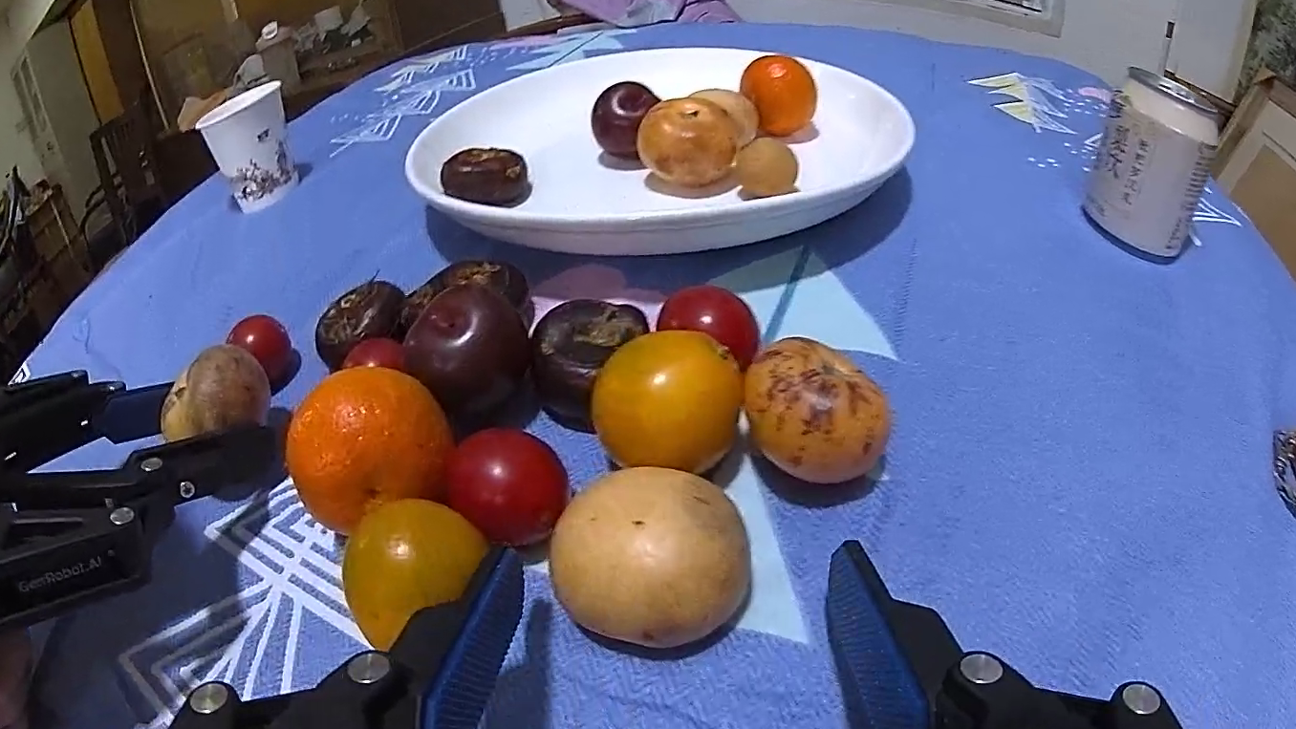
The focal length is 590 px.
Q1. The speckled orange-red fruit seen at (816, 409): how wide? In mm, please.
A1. Approximately 40 mm.

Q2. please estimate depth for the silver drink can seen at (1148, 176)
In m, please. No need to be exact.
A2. Depth: 0.20 m.

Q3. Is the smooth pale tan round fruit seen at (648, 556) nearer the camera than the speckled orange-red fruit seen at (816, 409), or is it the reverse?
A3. Pretty sure it's the smooth pale tan round fruit.

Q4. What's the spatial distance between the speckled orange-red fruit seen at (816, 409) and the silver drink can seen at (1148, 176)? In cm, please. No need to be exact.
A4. About 24 cm apart.

